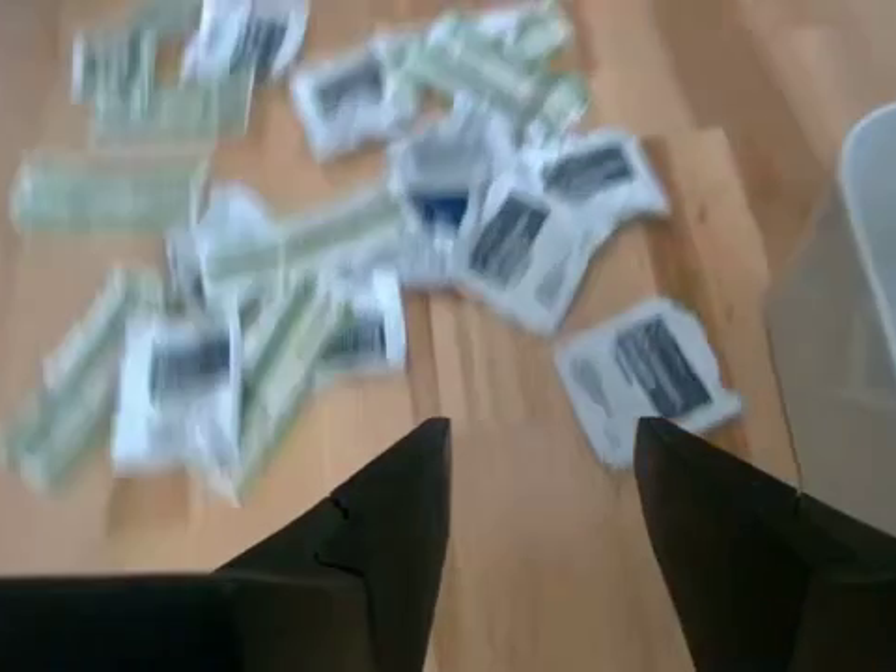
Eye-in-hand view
1. To spot the white packet at (182, 366) near the beginning of an edge-to-edge sweep of the photo, should the sweep begin at the right or left edge?
left
2. If air were blown at the green-white strip packet at (103, 193) from the outside inward toward the photo's middle, which way would the green-white strip packet at (103, 193) be pushed, right or left?
right
3. With y measured downward from the top of the image, whose center has the higher y number, the green-white strip packet at (103, 193) or the white packet at (182, 366)?
the white packet
